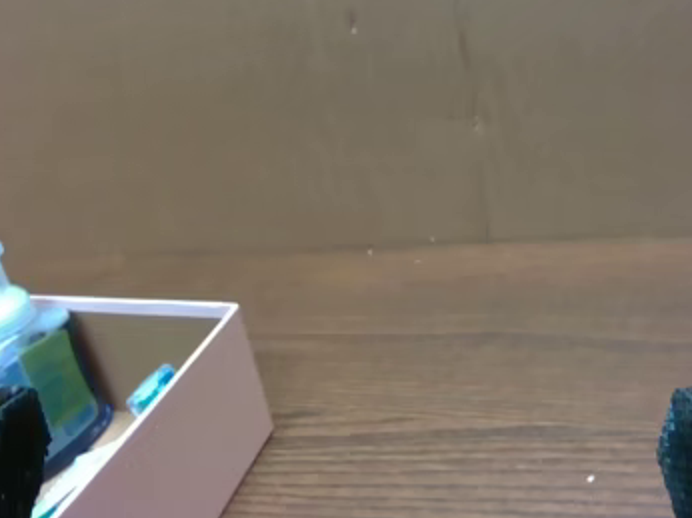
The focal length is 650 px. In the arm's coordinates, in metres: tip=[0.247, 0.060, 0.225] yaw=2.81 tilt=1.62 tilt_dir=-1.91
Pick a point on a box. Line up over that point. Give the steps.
Box: at (153, 501)
Where the gripper would land: below the image
Gap right in the image: about -0.137 m
Gap up in the image: about 0.175 m
Image right, in the arm's axes = (cos(yaw), sin(yaw)) = (cos(2.81), sin(2.81)) = (-0.946, 0.326)
Image up, in the arm's axes = (-sin(yaw), cos(yaw)) = (-0.326, -0.946)
Move = gap right * image right + gap up * image up = -0.137 * (-0.946, 0.326) + 0.175 * (-0.326, -0.946) = (0.073, -0.210) m
New position = tip + move = (0.247, 0.060) + (0.073, -0.210) = (0.320, -0.150) m
Length of the move = sqrt(0.073^2 + (-0.210)^2) = 0.222 m
Lined up already (within 0.02 m)? 0.222 >= 0.02, so no
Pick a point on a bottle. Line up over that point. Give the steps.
Bottle: at (19, 349)
Where the gripper would land: below the image
Gap right in the image: about -0.250 m
Gap up in the image: about 0.282 m
Image right, in the arm's axes = (cos(yaw), sin(yaw)) = (cos(2.81), sin(2.81)) = (-0.946, 0.326)
Image up, in the arm's axes = (-sin(yaw), cos(yaw)) = (-0.326, -0.946)
Move = gap right * image right + gap up * image up = -0.250 * (-0.946, 0.326) + 0.282 * (-0.326, -0.946) = (0.145, -0.348) m
New position = tip + move = (0.247, 0.060) + (0.145, -0.348) = (0.392, -0.288) m
Length of the move = sqrt(0.145^2 + (-0.348)^2) = 0.377 m
Lined up already (within 0.02 m)? 0.377 >= 0.02, so no
